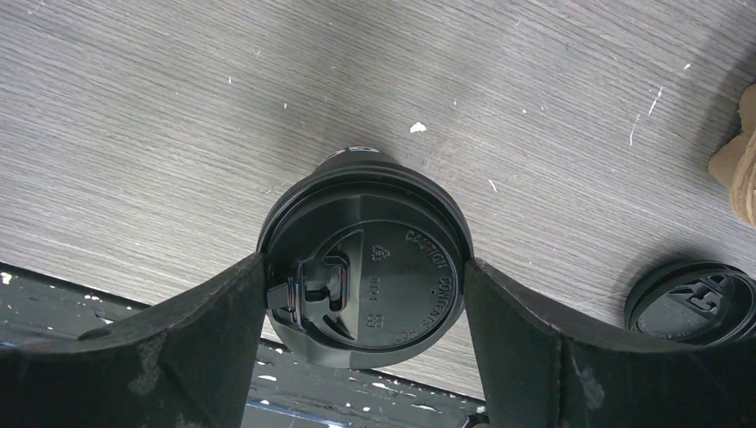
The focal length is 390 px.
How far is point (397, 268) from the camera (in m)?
0.143
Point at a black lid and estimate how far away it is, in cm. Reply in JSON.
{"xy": [365, 245], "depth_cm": 13.9}
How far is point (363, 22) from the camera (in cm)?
21.9
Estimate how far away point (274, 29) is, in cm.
21.8
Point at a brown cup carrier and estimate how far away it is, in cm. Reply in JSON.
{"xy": [733, 160], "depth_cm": 24.0}
